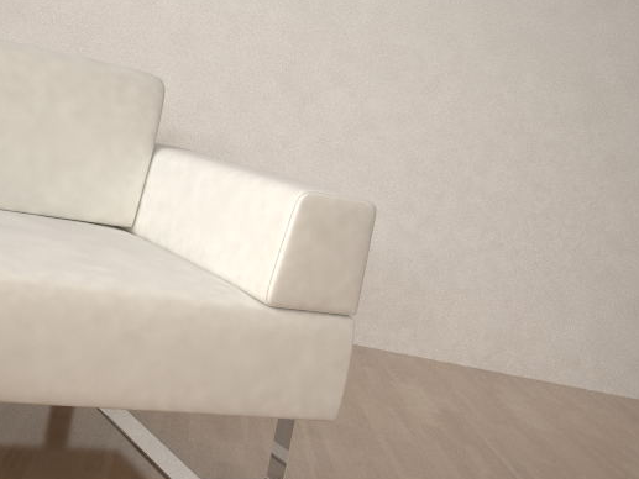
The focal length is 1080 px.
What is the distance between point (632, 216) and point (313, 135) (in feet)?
3.67

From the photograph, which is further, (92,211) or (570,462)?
(570,462)

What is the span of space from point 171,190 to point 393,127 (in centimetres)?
158

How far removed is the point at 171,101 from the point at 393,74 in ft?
2.48

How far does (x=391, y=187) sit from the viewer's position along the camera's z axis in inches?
146

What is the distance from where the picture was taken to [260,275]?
6.07 feet

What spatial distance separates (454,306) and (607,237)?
22.5 inches

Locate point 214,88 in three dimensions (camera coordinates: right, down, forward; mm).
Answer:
(-351, -506, 3592)

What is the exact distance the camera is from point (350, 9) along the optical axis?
3609 millimetres

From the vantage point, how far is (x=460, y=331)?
3779 mm

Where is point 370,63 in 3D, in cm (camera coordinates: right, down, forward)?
(17, -59, 364)

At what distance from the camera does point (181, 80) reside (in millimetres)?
3577

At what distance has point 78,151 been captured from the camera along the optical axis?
2245 mm

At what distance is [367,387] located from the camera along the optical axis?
315 cm

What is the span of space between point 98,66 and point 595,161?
2.03 m

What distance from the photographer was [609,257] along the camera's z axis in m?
3.81

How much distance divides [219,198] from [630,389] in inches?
89.7

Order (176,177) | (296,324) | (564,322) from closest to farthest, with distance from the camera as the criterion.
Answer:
1. (296,324)
2. (176,177)
3. (564,322)

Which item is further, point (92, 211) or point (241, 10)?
point (241, 10)

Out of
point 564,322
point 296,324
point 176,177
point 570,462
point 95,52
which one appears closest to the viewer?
point 296,324

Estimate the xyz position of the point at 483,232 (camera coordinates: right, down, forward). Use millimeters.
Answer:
(553, -29, 3748)

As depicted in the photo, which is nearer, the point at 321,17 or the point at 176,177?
the point at 176,177

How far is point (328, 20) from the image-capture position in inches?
142
